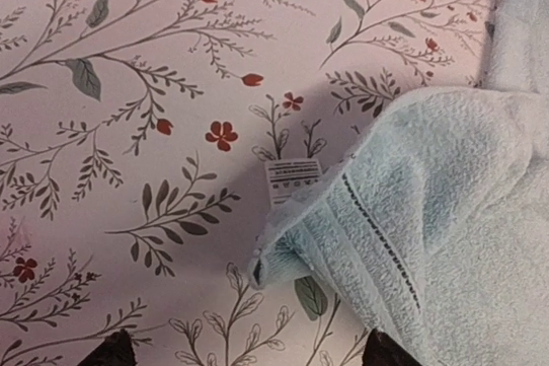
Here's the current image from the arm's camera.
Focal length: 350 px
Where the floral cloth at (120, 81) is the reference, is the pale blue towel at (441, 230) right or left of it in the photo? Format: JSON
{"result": "right"}

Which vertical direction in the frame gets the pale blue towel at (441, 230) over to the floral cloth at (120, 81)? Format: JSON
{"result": "up"}

